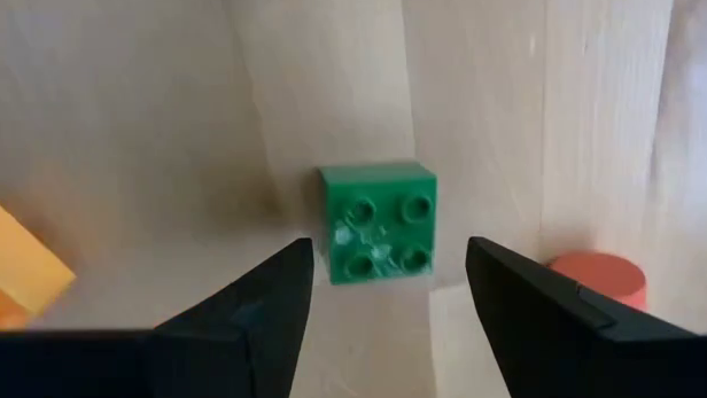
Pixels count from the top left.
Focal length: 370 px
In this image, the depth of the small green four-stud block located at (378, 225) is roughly 106 millimeters.
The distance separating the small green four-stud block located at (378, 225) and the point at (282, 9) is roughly 66 millimeters.
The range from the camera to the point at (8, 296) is 89 millimeters.
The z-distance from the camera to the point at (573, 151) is 136 millimeters.
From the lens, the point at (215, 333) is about 56 millimeters away.
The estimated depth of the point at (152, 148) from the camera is 107 millimeters.
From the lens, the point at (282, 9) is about 103 millimeters away.
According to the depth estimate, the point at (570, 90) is 128 millimeters from the camera.
